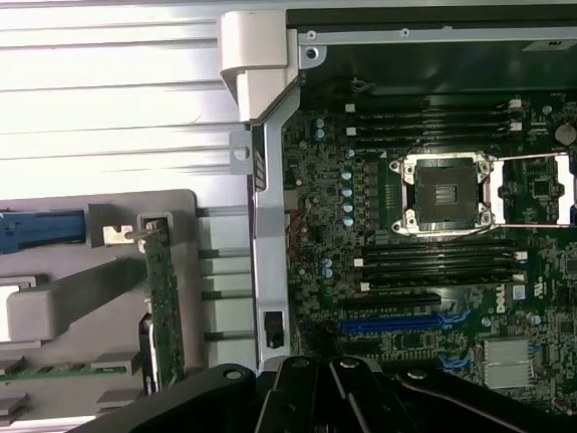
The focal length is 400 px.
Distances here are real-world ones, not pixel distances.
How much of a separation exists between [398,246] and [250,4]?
263mm

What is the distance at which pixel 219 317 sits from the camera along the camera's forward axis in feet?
1.250

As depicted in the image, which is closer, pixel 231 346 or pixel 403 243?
pixel 403 243

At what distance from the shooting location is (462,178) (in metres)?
0.354

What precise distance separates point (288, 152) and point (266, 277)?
172mm

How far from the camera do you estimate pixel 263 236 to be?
0.684 ft

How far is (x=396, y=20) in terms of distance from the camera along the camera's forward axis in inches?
8.04

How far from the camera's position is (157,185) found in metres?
0.375

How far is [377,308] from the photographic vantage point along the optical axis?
14.12 inches

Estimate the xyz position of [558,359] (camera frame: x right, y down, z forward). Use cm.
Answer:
(25.6, 13.5, 36.5)

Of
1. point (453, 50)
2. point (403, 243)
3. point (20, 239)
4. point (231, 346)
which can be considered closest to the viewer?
point (453, 50)

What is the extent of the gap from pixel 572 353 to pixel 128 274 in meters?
0.423

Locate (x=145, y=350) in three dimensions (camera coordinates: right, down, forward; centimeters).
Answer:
(-10.8, 10.0, 29.9)

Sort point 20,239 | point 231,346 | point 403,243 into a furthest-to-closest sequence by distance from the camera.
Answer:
point 231,346 > point 403,243 > point 20,239

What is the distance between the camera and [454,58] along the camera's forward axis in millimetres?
258

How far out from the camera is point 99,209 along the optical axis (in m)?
0.348

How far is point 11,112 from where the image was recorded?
372 mm

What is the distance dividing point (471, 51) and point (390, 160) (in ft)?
0.418

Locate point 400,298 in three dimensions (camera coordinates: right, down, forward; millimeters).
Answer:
(102, 75, 357)

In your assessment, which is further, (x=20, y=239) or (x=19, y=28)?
(x=19, y=28)

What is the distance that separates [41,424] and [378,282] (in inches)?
13.66

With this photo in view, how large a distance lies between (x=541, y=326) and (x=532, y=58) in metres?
0.243
